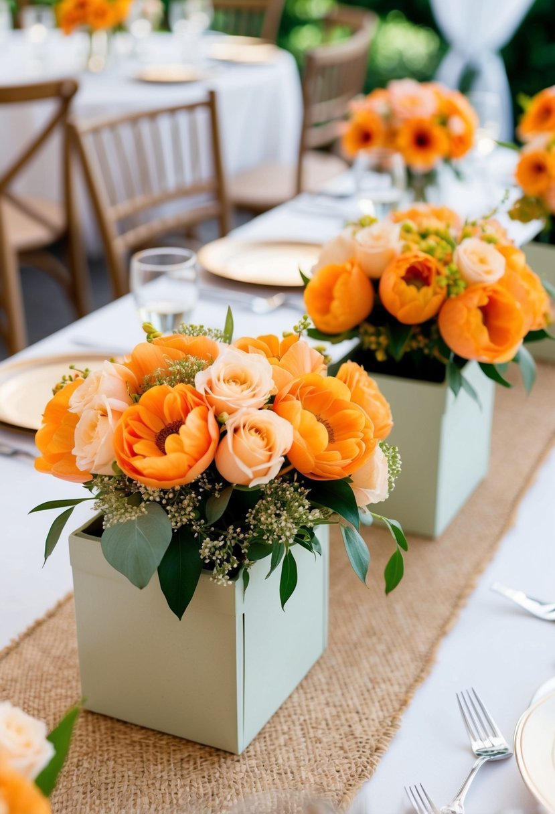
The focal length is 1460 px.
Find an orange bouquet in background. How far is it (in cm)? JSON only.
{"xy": [429, 294], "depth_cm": 141.5}
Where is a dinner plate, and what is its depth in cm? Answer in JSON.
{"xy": [260, 260], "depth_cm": 208.8}
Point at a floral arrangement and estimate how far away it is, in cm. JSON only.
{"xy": [221, 458], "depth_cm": 113.6}
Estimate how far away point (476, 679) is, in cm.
130.5
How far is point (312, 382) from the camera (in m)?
1.19
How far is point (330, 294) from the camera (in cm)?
147.4
